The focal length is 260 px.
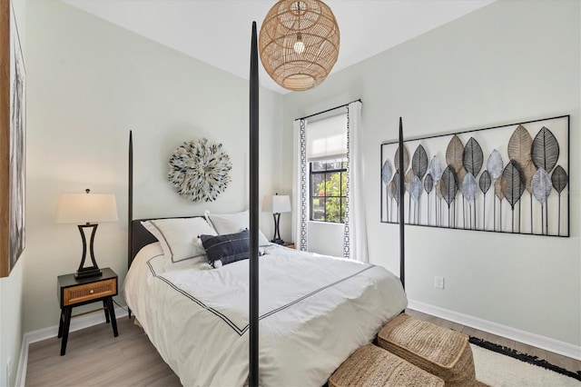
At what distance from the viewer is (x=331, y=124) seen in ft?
12.5

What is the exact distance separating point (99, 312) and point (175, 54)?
302cm

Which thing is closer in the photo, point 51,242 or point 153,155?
point 51,242

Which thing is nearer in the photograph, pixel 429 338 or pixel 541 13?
pixel 429 338

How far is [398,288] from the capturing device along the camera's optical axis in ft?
6.75

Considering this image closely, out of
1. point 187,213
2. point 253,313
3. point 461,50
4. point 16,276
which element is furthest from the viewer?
point 187,213

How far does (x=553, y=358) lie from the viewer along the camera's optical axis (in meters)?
2.07

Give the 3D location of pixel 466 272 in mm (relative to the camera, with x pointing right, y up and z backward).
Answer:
(1765, -798, -2623)

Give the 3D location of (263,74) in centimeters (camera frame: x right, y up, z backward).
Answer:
(-39, 174, -381)

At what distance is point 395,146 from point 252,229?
2.59 metres

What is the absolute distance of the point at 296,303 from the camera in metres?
1.53

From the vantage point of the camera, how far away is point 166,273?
2.14 m

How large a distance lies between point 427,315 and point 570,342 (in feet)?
3.49

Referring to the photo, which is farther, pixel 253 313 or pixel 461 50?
pixel 461 50

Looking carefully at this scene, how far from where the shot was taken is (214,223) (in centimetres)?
304

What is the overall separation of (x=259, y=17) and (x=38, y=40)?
2.02 m

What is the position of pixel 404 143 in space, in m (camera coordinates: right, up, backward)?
(1.33, 0.59, -3.05)

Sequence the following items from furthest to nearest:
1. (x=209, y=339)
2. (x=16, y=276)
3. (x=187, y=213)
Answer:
(x=187, y=213)
(x=16, y=276)
(x=209, y=339)

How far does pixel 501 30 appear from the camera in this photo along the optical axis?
2449 mm

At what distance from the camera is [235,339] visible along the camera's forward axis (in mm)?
1274

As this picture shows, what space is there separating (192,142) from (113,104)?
881 mm

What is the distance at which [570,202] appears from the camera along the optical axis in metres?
2.10

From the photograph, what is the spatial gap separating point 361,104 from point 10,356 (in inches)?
150
